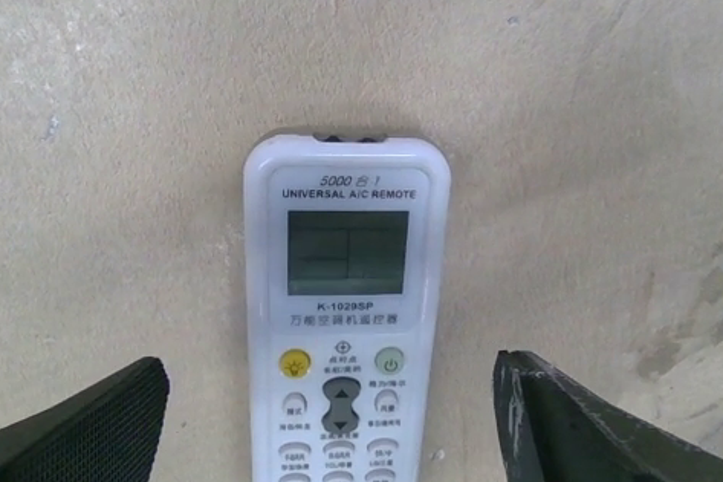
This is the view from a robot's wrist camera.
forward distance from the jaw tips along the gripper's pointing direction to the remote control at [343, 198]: 1.3 inches
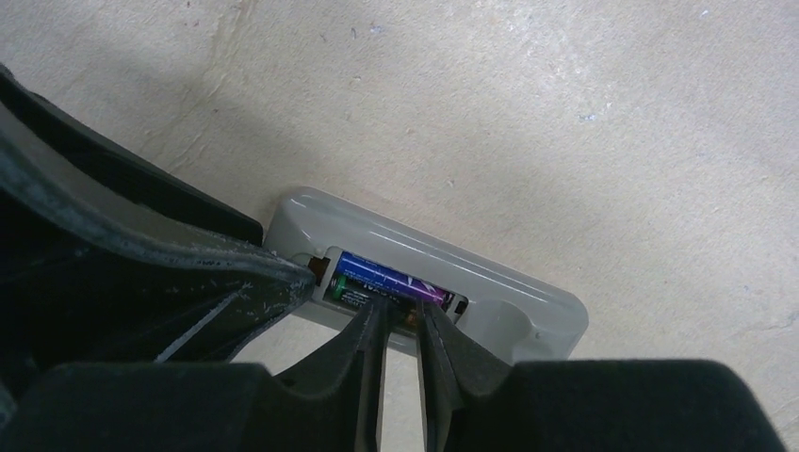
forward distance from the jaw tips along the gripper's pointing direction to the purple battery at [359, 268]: 0.4 inches
